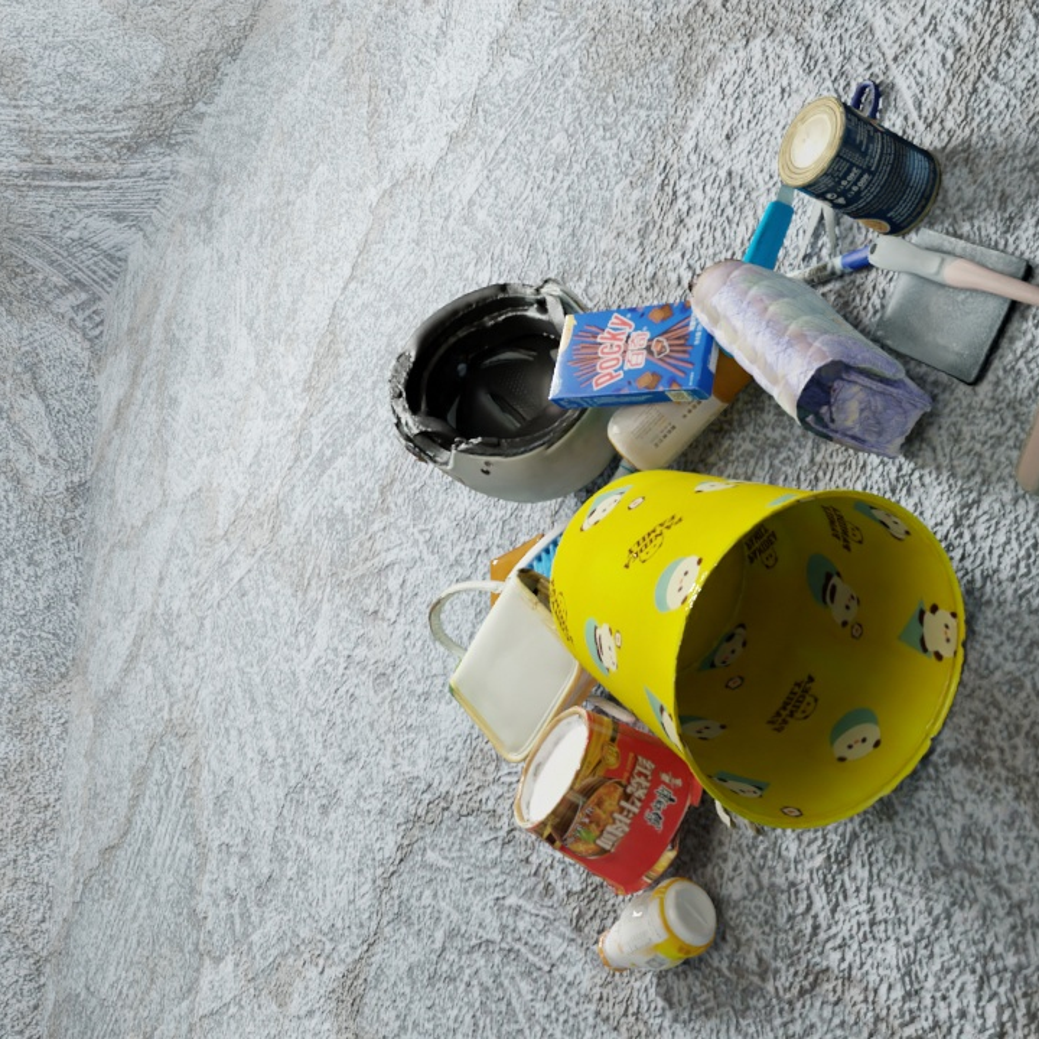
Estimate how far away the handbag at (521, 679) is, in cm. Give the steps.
Edges: (451, 586), (530, 754)
Physical size ≈ 17.6 cm
Size in pixels = √((530 − 451)² + (754 − 586)²) = 186 px
Focal length ≈ 1320 px
Depth = focal length × physical size / size in pixels = 1320 × 17.6 / 186 = 124.9 cm
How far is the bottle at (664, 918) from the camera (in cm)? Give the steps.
Edges: (601, 958), (713, 902)
Physical size ≈ 10.1 cm
Size in pixels = √((713 − 601)² + (958 − 902)²) = 125 px
Depth = focal length × physical size / size in pixels = 1320 × 10.1 / 125 = 106.7 cm
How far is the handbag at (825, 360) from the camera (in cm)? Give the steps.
Edges: (703, 270), (904, 443)
Physical size ≈ 20.5 cm
Size in pixels = √((904 − 703)² + (443 − 270)²) = 265 px
Depth = focal length × physical size / size in pixels = 1320 × 20.5 / 265 = 102.1 cm
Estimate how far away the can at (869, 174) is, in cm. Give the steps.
Edges: (787, 129), (933, 203)
Physical size ≈ 12.9 cm
Size in pixels = √((933 − 787)² + (203 − 129)²) = 164 px
Depth = focal length × physical size / size in pixels = 1320 × 12.9 / 164 = 103.8 cm
